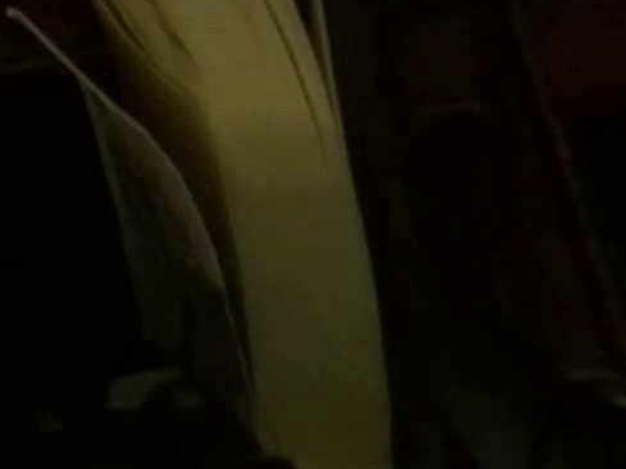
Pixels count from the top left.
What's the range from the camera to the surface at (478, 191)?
Approx. 7.8 inches

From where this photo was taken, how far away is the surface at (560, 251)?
Approx. 7.6 inches

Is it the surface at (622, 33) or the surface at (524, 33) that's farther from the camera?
The surface at (622, 33)

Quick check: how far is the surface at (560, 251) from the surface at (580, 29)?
Approx. 3.9 inches

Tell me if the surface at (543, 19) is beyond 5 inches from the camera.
Yes

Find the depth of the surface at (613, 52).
Approx. 11.0 inches

